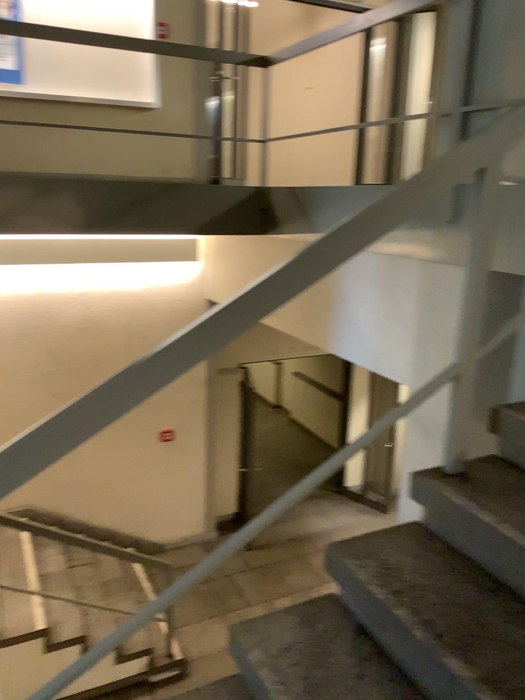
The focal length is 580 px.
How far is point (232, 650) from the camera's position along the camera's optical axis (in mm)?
1424

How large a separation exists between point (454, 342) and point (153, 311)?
6.85 feet

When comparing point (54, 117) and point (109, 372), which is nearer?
point (109, 372)

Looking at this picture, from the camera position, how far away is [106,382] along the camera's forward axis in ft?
3.91

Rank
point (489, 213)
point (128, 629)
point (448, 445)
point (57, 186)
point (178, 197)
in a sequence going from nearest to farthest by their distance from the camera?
point (128, 629) < point (489, 213) < point (448, 445) < point (57, 186) < point (178, 197)

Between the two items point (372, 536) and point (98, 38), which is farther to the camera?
point (98, 38)

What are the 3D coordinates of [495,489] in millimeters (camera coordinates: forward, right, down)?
(1622, 652, 411)

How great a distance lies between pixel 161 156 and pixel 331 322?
1688mm

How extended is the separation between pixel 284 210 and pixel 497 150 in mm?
2677

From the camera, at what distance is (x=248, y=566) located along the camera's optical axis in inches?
66.9

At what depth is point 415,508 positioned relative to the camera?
1.76 metres

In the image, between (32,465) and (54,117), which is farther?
(54,117)

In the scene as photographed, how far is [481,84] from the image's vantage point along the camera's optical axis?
2533 millimetres

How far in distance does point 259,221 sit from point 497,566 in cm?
322

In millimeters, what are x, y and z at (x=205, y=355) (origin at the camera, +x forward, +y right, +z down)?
(1252, -121, 28)

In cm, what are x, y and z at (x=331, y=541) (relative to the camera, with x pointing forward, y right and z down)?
(165, 20, 57)

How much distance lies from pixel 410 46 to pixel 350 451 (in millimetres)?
2158

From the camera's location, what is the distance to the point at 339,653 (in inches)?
56.3

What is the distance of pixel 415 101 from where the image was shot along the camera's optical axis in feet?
9.00

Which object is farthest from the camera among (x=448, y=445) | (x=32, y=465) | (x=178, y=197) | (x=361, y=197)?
(x=178, y=197)

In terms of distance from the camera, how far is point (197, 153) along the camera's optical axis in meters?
4.20

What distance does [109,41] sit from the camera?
3.68 m

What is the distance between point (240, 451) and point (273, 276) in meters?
0.43
